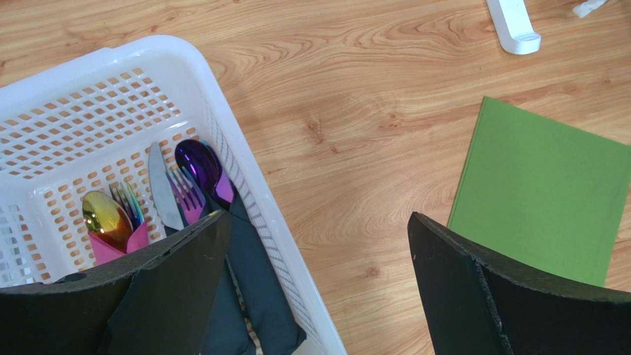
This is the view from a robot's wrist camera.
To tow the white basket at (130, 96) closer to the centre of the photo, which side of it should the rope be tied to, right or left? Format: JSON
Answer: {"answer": "right"}
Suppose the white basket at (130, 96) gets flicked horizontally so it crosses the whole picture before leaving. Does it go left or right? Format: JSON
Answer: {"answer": "right"}
